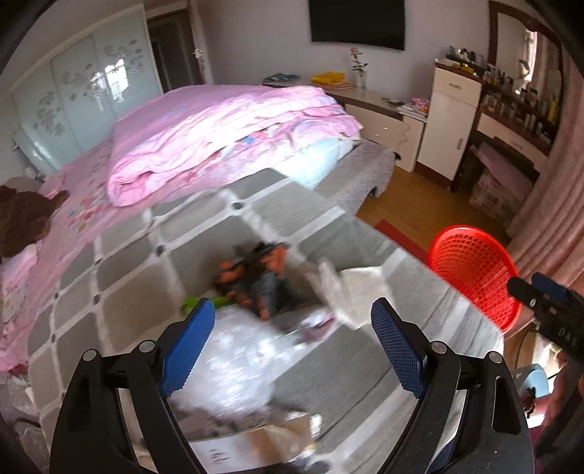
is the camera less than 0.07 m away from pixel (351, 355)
No.
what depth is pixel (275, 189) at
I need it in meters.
About 0.334 m.
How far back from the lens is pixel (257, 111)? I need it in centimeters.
Approximately 72.6 cm.
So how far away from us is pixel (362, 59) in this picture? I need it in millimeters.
It's about 1231 mm away.
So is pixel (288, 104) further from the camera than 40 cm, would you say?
Yes.
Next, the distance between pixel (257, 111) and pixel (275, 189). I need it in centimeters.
About 57.5 cm.
